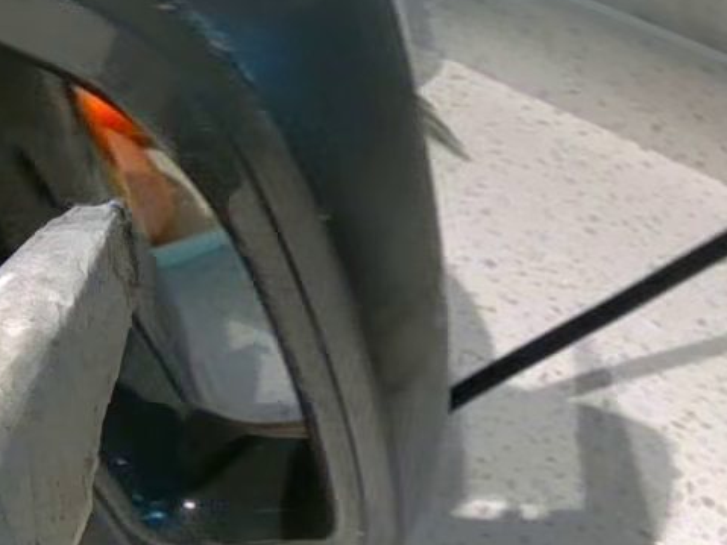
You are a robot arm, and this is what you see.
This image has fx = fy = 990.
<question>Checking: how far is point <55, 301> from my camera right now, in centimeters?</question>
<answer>10.3</answer>
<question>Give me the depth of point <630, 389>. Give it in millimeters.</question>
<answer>345</answer>
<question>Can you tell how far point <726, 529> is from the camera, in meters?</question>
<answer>0.311</answer>
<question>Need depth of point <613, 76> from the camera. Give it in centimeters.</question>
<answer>37.9</answer>
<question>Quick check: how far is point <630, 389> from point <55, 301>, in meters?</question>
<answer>0.275</answer>
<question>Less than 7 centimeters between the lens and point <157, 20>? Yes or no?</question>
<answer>No.</answer>
